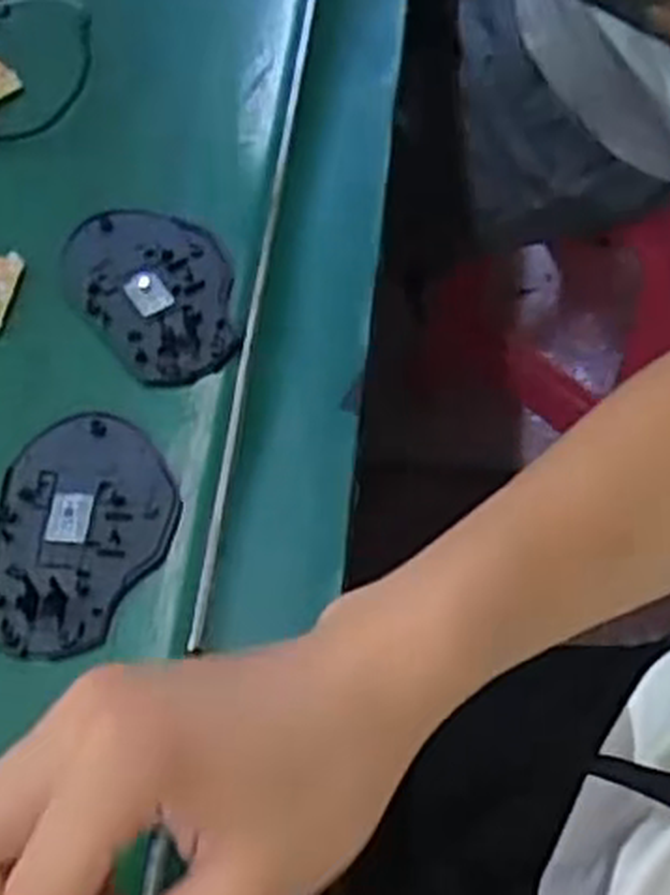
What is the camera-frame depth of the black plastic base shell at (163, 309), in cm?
51.5
